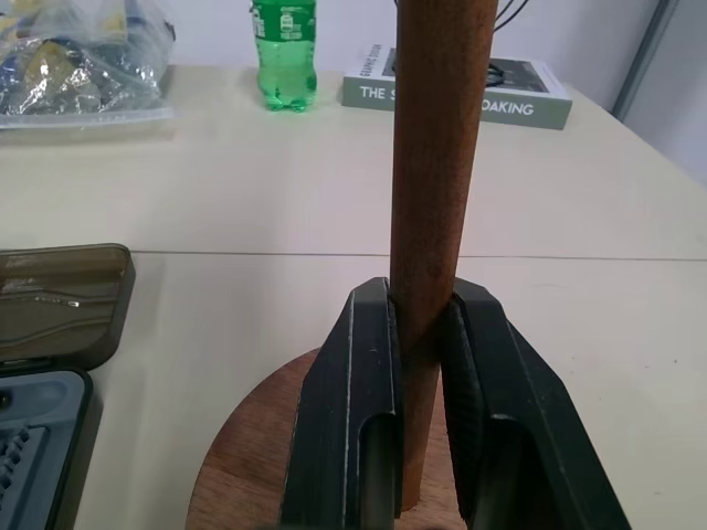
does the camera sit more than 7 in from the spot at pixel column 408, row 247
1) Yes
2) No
2)

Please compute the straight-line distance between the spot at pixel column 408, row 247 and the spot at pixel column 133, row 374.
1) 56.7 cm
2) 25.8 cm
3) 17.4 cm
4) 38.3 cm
3)

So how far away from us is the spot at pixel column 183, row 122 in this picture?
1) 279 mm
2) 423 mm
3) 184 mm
2)

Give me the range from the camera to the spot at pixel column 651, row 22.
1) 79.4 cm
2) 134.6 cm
1)

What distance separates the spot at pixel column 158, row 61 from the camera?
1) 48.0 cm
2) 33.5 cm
1)

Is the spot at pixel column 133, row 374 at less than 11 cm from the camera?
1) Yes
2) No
2)

